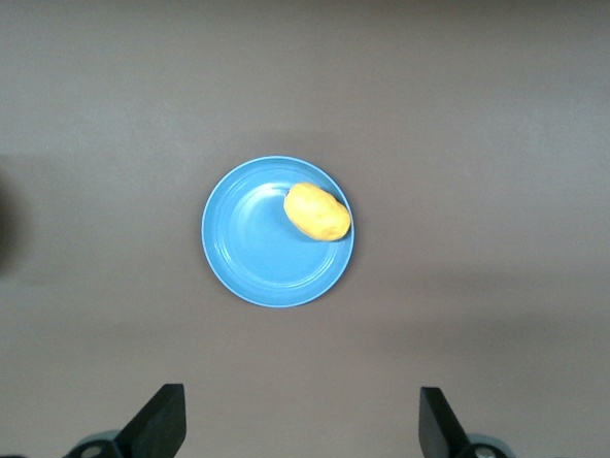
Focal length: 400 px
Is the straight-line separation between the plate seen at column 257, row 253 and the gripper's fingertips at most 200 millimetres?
no
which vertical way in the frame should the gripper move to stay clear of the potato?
down
